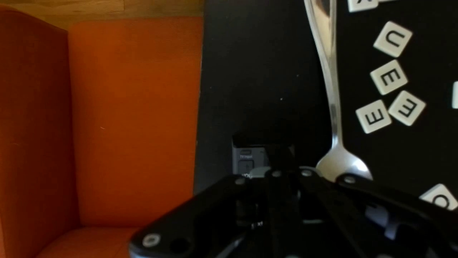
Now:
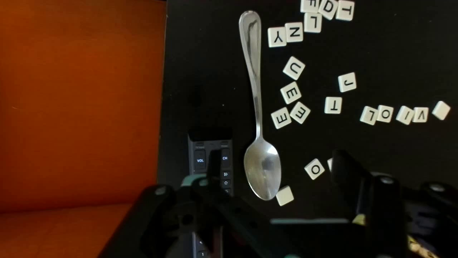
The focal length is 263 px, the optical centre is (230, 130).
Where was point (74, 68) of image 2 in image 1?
[149, 90]
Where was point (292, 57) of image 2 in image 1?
[388, 23]
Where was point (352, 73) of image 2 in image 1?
out of view
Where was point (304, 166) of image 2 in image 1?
[419, 195]
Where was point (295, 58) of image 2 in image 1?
[395, 23]
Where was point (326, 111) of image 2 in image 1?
[455, 105]
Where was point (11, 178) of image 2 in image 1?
[93, 194]
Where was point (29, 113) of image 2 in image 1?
[111, 132]
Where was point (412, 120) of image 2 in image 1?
out of view
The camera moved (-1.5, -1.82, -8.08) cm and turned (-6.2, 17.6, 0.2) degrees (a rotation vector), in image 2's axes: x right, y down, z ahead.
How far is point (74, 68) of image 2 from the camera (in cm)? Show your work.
Same point in image 1: (149, 90)
Lens distortion: small
With the camera's turn undone = (149, 90) rotated by (6.2, -17.6, -0.2) degrees = (44, 51)
Disparity in x = 44 - 74 = -30 px
Pixels from centre = 44 - 230 = -186 px
Depth = (focal length * move right - pixels from centre * move ahead) / disparity = (263 * (-1.5) - (-186) * (-8.08)) / (-30) = (-394.5 - 1502.88) / (-30) = -1897.38 / (-30) = 63.2 cm
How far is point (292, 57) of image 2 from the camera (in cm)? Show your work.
Same point in image 1: (388, 23)
Lens distortion: small
With the camera's turn undone = (388, 23) rotated by (6.2, -17.6, -0.2) degrees = (297, 3)
Disparity in y = 3 - 57 = -54 px
Pixels from centre = 3 - 130 = -127 px
Depth = (focal length * move down - pixels from centre * move ahead) / disparity = (263 * (-1.82) - (-127) * (-8.08)) / (-54) = (-478.66 - 1026.16) / (-54) = -1504.82 / (-54) = 27.9 cm
